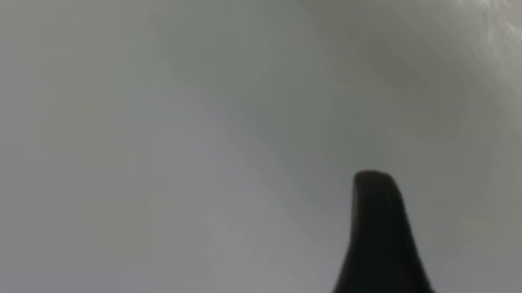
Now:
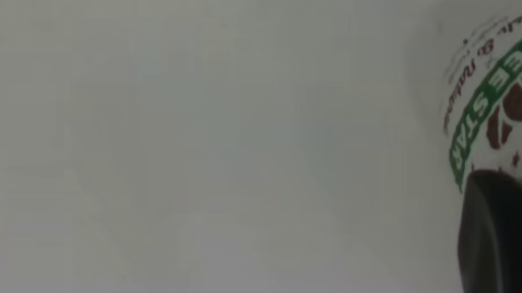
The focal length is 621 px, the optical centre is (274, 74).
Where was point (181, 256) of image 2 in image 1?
out of view
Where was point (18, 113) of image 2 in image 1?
out of view
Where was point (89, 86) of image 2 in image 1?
out of view
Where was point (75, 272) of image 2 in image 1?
out of view
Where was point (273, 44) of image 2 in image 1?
out of view
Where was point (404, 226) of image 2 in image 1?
[174, 35]
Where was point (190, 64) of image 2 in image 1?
out of view
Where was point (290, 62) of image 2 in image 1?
out of view
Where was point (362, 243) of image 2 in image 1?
[145, 61]
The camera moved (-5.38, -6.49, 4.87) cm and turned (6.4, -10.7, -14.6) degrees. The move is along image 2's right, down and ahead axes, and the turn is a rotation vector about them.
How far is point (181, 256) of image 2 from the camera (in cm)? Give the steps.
In image 1: out of view, so can't triangulate
Estimated depth ≈ 36.3 cm
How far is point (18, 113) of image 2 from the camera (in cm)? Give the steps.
In image 1: out of view, so can't triangulate
Estimated depth ≈ 43.2 cm
